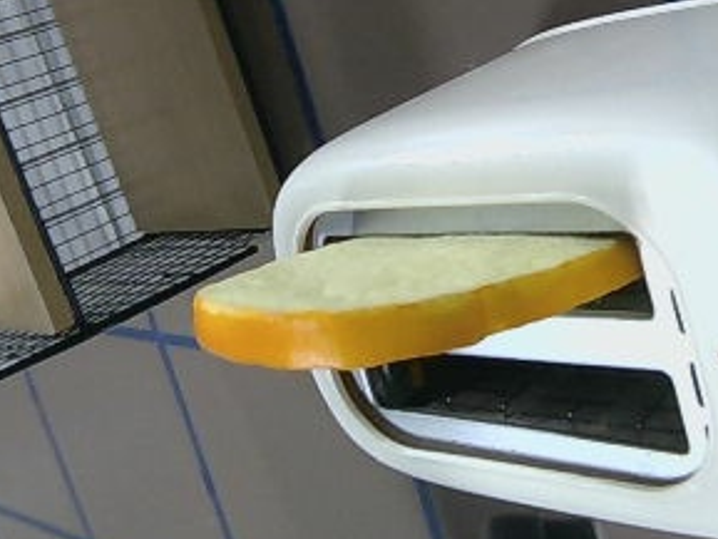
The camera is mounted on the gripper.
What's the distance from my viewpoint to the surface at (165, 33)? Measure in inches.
26.0 in
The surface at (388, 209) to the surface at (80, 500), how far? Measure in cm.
82.1 cm
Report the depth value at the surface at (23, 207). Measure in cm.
58.6 cm
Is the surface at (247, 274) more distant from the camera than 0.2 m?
yes
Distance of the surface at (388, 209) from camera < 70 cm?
yes
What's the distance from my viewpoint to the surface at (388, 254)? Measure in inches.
12.8 in
